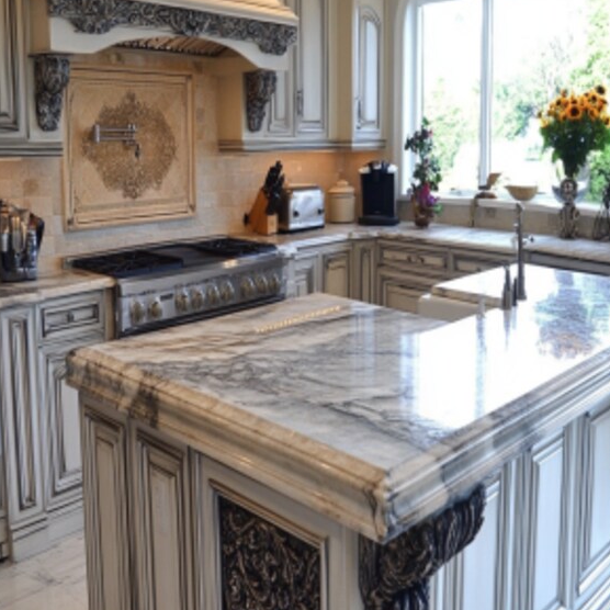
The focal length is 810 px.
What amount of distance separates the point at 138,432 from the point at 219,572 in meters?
0.40

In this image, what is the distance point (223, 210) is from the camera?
4.77 m

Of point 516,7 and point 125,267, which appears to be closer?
point 125,267

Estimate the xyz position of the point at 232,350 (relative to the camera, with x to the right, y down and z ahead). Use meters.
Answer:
(-0.18, 0.11, 2.00)

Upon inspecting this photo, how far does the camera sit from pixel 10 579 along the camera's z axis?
317 centimetres

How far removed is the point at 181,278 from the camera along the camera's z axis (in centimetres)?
375

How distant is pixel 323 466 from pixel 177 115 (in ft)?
11.1

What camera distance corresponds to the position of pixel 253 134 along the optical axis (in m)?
4.56

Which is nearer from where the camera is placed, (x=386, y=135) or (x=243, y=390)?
(x=243, y=390)

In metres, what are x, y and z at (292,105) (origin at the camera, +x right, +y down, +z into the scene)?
(-0.07, -1.17, 4.78)

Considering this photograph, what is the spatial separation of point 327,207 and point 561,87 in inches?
63.7

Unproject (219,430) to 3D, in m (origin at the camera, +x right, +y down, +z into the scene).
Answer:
(-0.16, 0.24, 1.58)

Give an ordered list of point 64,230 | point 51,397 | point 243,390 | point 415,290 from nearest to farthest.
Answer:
point 243,390 < point 51,397 < point 64,230 < point 415,290

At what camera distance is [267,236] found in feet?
15.3

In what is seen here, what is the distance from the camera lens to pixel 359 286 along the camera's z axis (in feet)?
16.1

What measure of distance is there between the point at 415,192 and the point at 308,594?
3.68 m

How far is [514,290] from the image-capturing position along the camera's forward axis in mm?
2459

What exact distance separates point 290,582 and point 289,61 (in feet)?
11.9

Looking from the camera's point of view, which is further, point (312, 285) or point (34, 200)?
point (312, 285)

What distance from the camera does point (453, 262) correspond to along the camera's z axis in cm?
446

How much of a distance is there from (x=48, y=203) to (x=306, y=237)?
1.42 m

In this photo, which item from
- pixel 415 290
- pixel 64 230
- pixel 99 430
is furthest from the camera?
pixel 415 290

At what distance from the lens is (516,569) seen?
2051 millimetres
